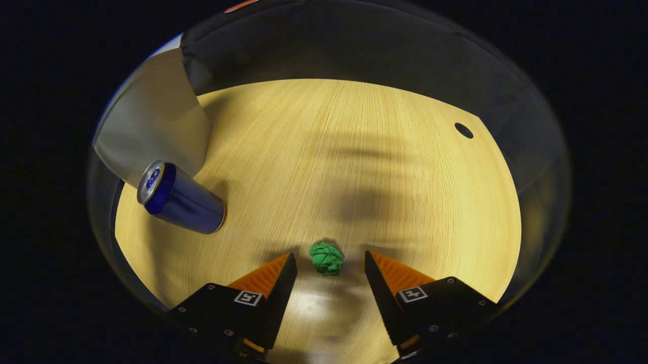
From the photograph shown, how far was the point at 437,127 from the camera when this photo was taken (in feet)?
0.80

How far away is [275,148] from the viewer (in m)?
0.23

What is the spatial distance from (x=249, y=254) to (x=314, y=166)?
0.493 ft

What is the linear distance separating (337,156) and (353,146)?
30 millimetres

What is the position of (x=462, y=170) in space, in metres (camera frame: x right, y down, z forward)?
(0.225, -0.030, 0.195)

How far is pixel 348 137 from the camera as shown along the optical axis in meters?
0.24

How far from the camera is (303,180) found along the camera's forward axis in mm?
203

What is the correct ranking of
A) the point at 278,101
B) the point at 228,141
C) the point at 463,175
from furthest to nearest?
the point at 278,101 → the point at 228,141 → the point at 463,175

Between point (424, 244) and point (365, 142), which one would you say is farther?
point (365, 142)

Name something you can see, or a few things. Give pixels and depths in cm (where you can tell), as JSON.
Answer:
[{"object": "desktop", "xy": [354, 151], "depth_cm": 22.2}, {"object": "crumpled paper", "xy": [326, 257]}, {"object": "can", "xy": [179, 198]}]

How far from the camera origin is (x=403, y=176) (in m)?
0.20

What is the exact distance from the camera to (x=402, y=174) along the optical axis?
19.8 centimetres

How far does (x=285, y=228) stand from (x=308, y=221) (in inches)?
1.08

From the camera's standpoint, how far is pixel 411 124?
0.25 metres

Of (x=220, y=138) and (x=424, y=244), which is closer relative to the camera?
(x=424, y=244)

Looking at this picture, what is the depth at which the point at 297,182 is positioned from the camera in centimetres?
20.2

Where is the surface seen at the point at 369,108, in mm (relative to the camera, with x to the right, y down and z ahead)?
(86, -169, 272)

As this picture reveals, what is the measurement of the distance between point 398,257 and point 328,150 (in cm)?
18.0
